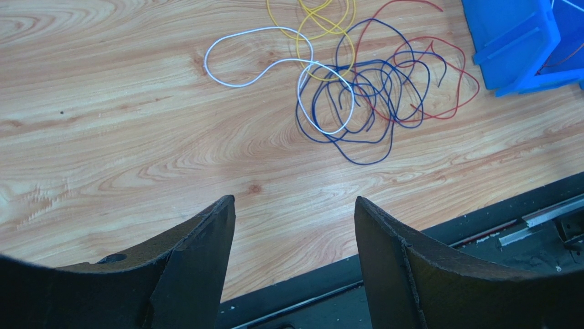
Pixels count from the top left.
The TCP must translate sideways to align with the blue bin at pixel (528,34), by 280 mm to the right.
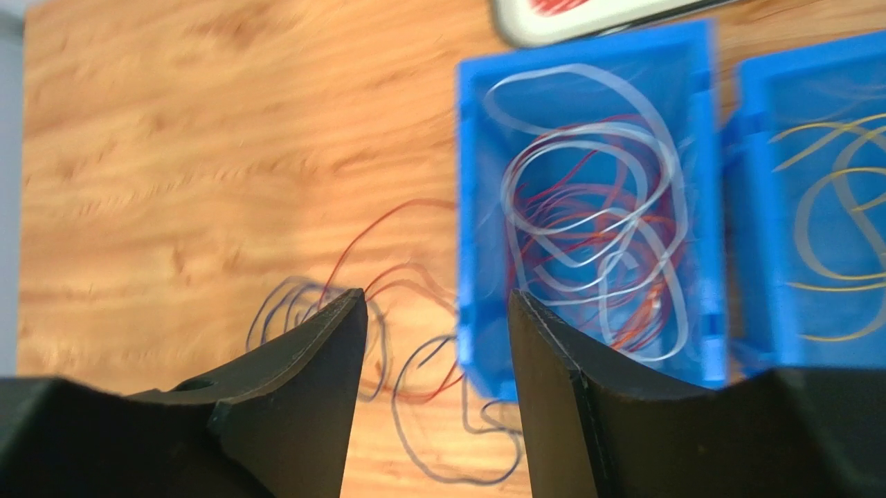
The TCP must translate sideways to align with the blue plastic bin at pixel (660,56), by 133 mm to the right.
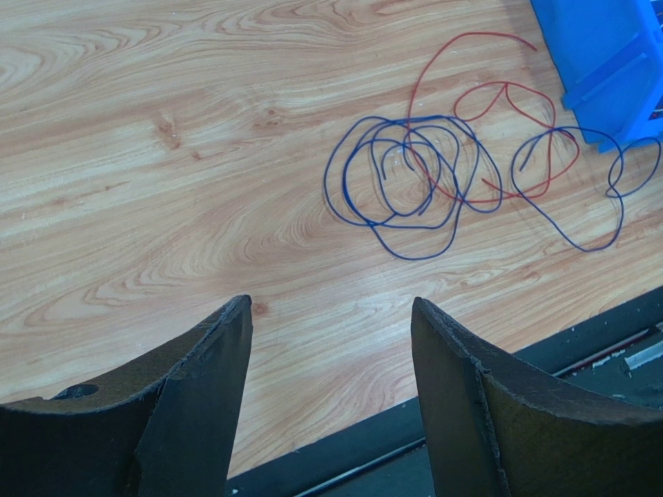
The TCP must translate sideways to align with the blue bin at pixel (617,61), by 251 mm to the right.
